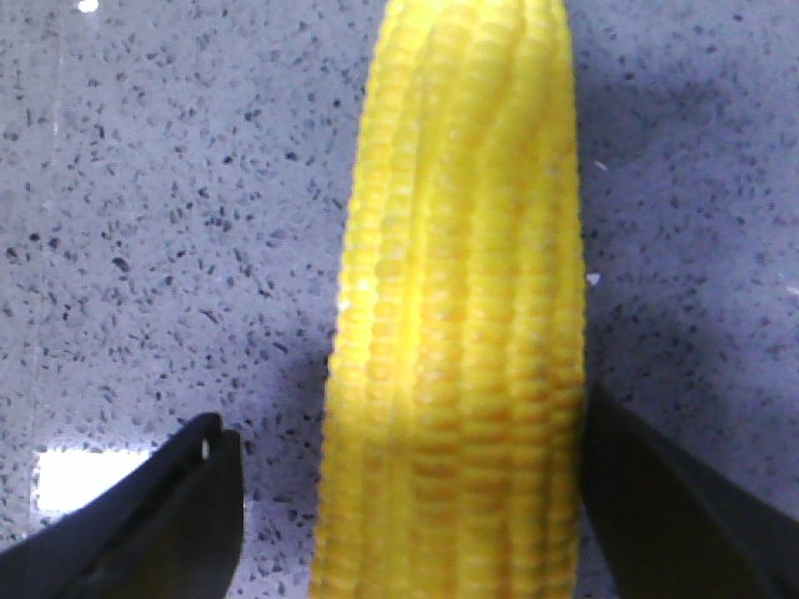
From the wrist camera view, how far is the corn at pixel 447,487 from the fingertips? A rough figure will do. Say it as you would aloud.
Fourteen millimetres
